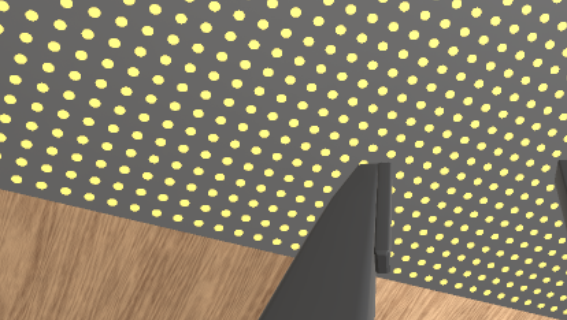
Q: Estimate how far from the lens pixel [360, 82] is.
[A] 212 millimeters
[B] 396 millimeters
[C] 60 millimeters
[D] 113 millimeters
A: B
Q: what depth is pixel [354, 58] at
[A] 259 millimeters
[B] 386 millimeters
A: B
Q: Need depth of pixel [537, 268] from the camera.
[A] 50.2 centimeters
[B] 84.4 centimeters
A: A
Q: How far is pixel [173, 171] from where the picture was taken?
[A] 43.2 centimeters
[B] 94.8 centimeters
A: A
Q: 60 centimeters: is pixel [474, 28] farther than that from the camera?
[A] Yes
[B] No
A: B
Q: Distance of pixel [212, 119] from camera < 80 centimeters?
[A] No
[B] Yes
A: B
